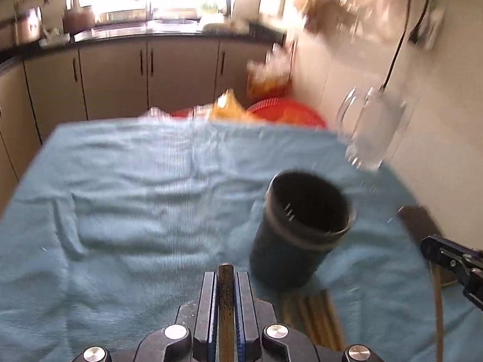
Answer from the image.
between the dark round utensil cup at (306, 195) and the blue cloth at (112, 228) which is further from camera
the blue cloth
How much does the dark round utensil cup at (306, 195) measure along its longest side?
12.2 cm
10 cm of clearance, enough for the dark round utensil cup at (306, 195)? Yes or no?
yes
